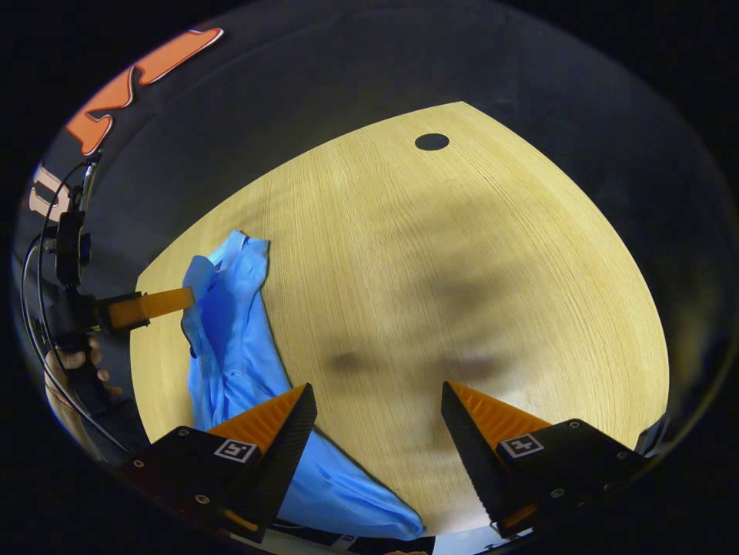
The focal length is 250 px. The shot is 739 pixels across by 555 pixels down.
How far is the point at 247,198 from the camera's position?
0.447 m

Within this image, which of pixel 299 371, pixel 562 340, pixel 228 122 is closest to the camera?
pixel 562 340

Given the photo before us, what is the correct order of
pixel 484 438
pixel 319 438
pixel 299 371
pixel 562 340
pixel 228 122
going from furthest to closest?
pixel 228 122, pixel 299 371, pixel 319 438, pixel 562 340, pixel 484 438

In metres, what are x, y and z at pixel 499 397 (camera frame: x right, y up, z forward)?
(0.113, -0.117, 0.169)

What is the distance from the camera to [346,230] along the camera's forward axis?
304 millimetres

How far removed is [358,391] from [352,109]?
50.2 cm

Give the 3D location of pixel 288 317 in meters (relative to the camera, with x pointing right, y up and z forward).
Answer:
(-0.098, -0.055, 0.281)

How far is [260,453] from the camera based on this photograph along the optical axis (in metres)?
0.063

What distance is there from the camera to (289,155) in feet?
1.433

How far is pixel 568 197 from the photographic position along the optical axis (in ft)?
0.696

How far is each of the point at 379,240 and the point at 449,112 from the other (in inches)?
13.72

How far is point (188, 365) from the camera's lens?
0.319m

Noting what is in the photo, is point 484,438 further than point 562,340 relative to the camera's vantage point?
No

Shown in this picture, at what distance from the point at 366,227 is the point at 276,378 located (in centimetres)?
22.7

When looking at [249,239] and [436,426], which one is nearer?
[436,426]

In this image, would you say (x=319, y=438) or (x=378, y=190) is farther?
(x=378, y=190)

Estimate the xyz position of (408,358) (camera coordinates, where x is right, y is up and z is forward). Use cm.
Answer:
(3.6, -8.4, 21.4)

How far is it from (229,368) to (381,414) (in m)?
0.209

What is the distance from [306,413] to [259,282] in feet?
0.788

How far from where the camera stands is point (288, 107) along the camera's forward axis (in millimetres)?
313

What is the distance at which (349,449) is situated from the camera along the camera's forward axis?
0.628ft

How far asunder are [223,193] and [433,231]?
491 mm

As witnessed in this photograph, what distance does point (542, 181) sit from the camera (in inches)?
9.18
